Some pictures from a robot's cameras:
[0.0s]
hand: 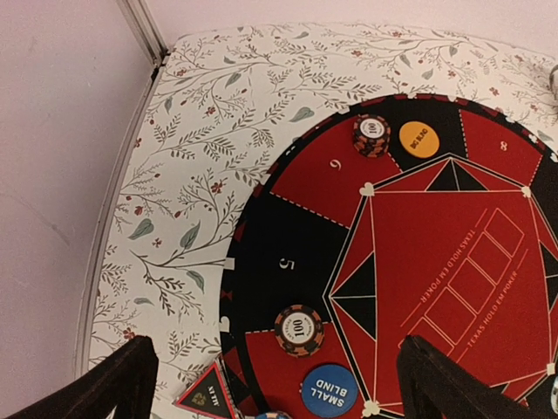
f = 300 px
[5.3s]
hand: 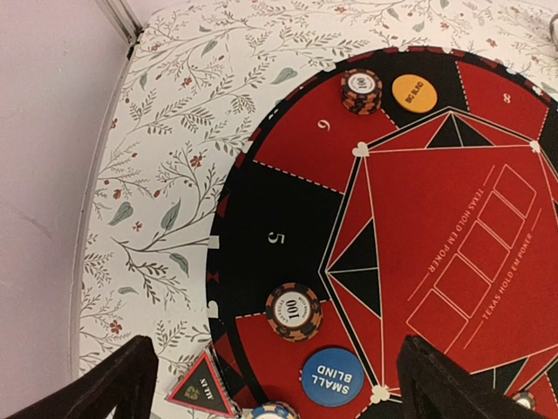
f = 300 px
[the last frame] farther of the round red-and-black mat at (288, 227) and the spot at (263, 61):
spot at (263, 61)
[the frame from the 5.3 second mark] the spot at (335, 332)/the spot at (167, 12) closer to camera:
spot at (335, 332)
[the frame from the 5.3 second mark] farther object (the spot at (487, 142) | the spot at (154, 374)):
spot at (487, 142)
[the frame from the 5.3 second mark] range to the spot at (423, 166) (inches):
9.6
